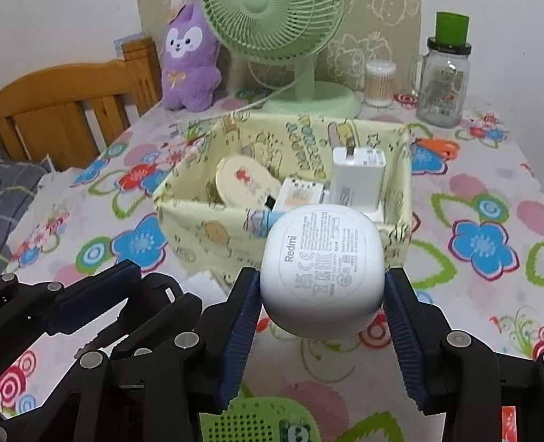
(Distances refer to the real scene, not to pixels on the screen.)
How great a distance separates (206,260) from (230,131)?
14.6 cm

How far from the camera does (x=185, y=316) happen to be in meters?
0.134

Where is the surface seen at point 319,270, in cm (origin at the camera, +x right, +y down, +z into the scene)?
(1.6, 1.7, 11.0)

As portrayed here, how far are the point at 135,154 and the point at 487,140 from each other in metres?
0.578

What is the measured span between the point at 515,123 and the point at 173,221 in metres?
0.706

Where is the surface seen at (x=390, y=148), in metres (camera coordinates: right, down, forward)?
(0.119, -0.072, 0.310)

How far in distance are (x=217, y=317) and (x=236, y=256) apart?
0.164 metres

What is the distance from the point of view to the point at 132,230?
0.379m

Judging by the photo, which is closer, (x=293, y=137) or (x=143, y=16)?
(x=293, y=137)

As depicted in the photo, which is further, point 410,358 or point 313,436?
point 313,436

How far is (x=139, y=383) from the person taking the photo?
73 mm

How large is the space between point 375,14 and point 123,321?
612 millimetres

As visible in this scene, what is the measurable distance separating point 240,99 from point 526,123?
24.64 inches

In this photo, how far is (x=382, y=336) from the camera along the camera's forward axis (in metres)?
0.244

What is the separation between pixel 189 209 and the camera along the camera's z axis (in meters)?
0.236

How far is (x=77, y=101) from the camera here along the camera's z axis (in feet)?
2.501

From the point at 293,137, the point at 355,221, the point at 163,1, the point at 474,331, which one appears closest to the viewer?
the point at 355,221

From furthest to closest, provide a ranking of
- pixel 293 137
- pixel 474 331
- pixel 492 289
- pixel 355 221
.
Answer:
1. pixel 293 137
2. pixel 492 289
3. pixel 474 331
4. pixel 355 221

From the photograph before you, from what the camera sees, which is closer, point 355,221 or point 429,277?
point 355,221

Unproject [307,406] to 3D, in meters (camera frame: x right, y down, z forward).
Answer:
(0.021, 0.137, 0.214)

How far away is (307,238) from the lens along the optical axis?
0.118 metres

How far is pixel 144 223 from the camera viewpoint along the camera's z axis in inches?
15.09

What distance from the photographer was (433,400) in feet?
0.205
